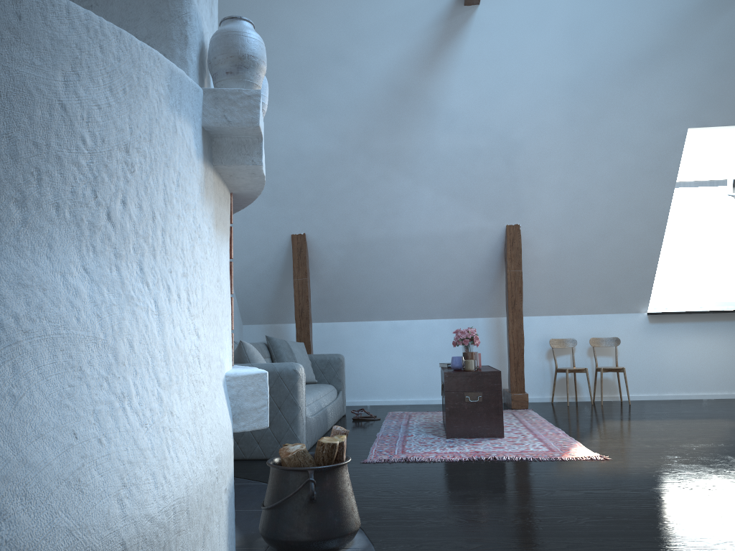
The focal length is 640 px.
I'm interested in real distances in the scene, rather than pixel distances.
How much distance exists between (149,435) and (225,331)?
35.7 inches

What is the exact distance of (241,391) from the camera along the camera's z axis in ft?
7.42

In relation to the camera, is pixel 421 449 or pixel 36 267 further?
pixel 421 449

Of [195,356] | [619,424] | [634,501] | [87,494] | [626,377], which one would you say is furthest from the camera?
[626,377]

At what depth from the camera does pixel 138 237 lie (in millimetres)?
1674

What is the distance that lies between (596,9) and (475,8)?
100 centimetres

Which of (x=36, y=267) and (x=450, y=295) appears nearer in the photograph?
(x=36, y=267)

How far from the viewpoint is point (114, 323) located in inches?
58.6

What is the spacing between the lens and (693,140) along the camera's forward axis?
243 inches

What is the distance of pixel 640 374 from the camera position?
275 inches

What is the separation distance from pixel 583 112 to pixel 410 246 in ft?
6.96

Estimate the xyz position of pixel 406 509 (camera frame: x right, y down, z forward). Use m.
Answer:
(0.17, 1.04, 2.82)

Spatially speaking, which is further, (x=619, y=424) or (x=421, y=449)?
(x=619, y=424)

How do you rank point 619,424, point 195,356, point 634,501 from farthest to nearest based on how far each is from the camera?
point 619,424
point 634,501
point 195,356

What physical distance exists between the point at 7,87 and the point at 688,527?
2673 millimetres

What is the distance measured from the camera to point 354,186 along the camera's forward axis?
632 centimetres

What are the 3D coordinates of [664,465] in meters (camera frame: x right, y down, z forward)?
(1.67, 1.07, 3.58)

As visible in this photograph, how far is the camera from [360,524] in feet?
7.92

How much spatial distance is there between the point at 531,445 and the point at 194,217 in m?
3.18

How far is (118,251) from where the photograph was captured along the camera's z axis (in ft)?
5.22

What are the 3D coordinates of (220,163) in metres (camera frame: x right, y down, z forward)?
(-0.51, -0.38, 2.19)

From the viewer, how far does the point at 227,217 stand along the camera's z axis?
249cm

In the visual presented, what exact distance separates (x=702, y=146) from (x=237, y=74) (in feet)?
18.9
